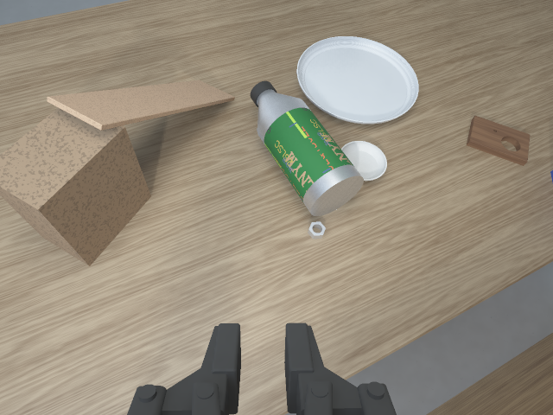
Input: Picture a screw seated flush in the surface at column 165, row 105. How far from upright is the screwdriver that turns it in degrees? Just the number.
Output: 33
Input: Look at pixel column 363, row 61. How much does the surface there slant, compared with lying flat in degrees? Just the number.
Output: 0
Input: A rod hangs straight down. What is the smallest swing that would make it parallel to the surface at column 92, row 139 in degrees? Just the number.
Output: 90
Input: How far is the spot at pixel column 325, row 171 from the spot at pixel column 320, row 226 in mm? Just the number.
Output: 63
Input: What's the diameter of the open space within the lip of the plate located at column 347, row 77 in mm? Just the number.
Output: 165
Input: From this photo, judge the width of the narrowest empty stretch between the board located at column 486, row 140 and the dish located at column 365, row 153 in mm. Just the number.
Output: 120
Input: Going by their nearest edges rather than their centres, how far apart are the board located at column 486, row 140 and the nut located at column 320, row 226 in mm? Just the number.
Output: 234
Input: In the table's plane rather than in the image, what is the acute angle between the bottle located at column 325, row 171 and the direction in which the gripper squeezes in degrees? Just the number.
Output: 61
